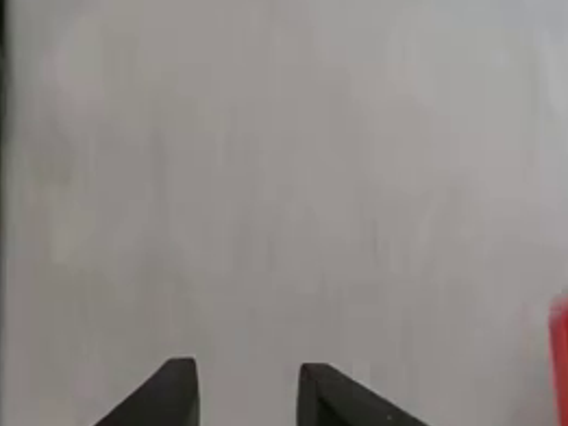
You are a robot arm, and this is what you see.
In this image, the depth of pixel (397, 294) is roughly 29.3cm.
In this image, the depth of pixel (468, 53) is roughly 31.3cm.
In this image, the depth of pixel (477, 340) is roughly 27.5cm.
